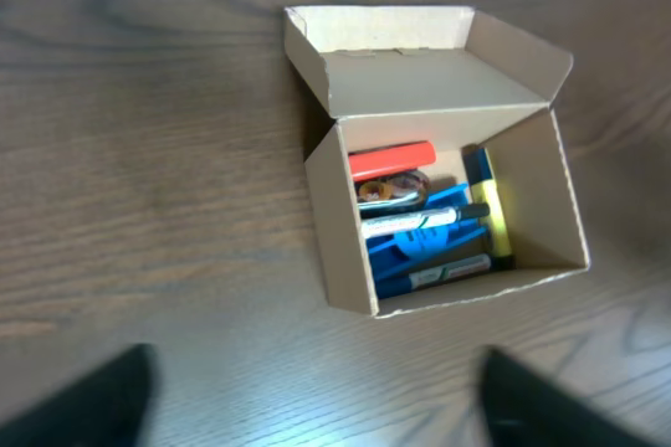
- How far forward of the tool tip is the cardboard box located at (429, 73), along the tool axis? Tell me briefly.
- Estimated 312 millimetres.
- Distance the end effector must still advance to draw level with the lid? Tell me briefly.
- Close to 336 millimetres.
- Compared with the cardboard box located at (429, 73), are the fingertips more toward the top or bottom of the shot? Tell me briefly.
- The fingertips are nearer the bottom of the shot than the cardboard box located at (429, 73).
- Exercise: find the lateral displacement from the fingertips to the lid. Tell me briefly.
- Approximately 71 millimetres right.
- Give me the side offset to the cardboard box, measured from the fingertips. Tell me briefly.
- Close to 105 millimetres right.
